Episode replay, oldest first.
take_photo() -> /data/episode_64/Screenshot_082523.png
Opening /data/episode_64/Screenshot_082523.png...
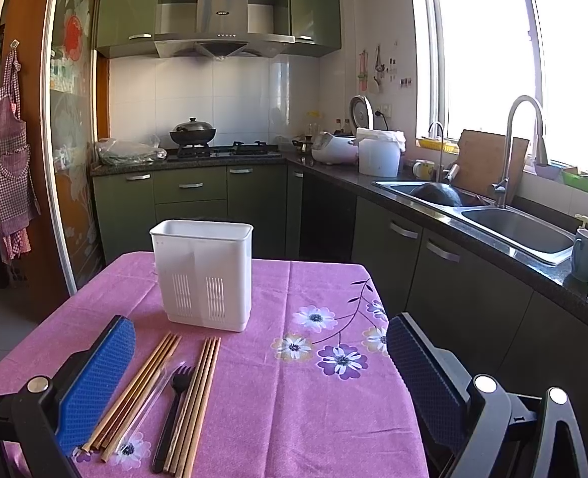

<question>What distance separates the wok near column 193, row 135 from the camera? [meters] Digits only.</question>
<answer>1.88</answer>
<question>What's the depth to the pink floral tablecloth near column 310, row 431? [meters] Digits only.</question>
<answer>0.30</answer>
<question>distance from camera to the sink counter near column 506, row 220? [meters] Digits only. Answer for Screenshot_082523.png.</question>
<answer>0.93</answer>
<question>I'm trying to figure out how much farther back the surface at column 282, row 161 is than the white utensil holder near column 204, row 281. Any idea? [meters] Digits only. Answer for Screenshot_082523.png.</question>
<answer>1.55</answer>
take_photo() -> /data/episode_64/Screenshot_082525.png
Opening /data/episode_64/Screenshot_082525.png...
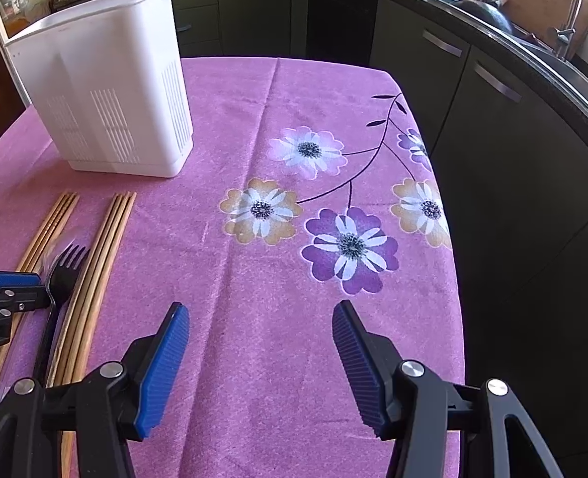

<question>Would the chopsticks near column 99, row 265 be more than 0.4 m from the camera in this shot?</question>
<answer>no</answer>
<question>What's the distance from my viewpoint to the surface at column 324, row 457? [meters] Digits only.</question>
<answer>0.14</answer>
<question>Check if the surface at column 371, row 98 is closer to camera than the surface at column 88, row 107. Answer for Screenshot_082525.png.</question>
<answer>no</answer>
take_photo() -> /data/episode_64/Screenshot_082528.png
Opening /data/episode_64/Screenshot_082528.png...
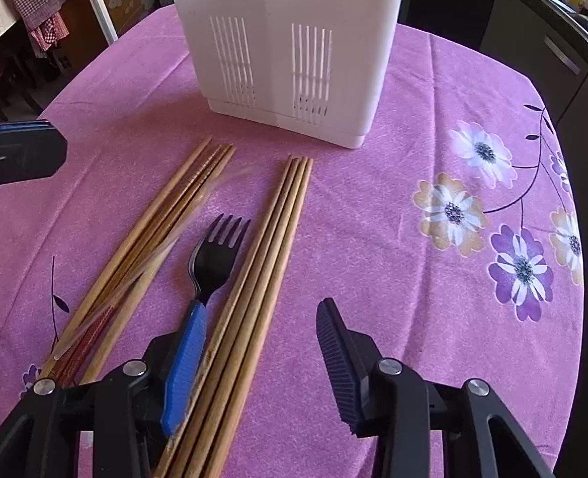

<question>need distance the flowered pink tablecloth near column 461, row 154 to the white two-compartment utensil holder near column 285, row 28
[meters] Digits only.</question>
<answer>0.17</answer>
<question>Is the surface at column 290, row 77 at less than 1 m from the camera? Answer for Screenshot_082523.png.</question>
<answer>no</answer>
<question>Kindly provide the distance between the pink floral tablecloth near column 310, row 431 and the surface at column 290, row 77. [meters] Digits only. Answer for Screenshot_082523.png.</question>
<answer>2.55</answer>
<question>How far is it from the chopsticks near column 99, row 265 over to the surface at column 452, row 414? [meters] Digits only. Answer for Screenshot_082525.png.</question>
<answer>0.23</answer>
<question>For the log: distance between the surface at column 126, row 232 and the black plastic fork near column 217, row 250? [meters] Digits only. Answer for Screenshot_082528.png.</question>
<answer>0.07</answer>
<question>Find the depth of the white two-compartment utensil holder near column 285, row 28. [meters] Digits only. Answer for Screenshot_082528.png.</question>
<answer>0.15</answer>
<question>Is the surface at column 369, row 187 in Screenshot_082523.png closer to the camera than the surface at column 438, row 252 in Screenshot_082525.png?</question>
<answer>no</answer>
